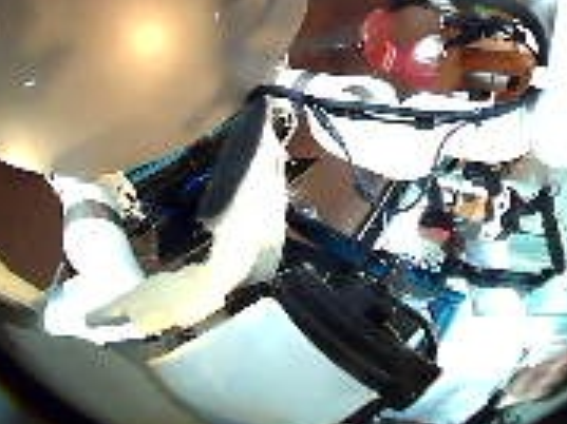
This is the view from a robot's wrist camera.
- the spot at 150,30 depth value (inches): 10.3
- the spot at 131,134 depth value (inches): 13.8
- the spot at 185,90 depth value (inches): 14.0
